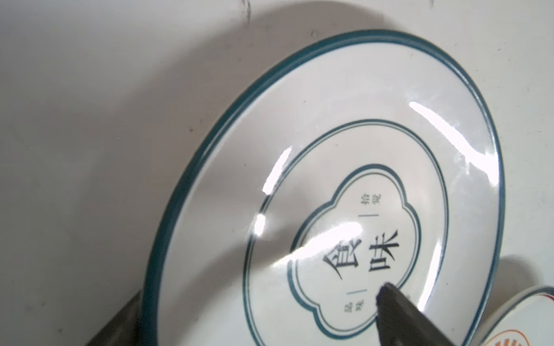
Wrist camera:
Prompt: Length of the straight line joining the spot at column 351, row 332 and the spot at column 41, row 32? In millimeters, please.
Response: Somewhere around 159 mm.

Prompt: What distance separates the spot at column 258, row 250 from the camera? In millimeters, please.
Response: The spot at column 258, row 250 sits about 105 mm away.

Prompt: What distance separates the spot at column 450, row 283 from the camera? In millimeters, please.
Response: I'd say 166 mm.

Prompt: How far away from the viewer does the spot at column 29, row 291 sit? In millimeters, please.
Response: It's about 79 mm away.

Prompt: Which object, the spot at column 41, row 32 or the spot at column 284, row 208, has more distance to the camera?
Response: The spot at column 284, row 208 is the farther one.

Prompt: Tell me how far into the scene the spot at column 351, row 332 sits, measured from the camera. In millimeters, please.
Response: 138 mm, roughly.

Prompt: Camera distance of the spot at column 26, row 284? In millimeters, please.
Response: Estimated at 79 mm.

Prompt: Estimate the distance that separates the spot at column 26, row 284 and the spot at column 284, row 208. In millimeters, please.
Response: Straight line: 81 mm.

